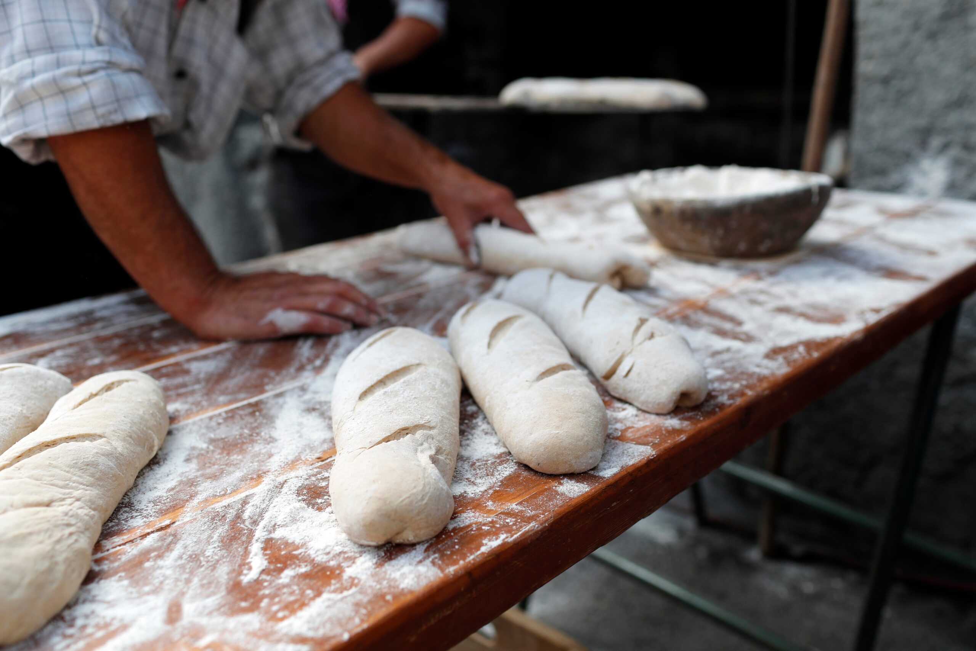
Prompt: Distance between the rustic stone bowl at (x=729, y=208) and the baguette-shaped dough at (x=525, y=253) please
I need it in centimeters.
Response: about 26.8 cm

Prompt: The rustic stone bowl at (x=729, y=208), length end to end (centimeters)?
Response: about 25.2 cm

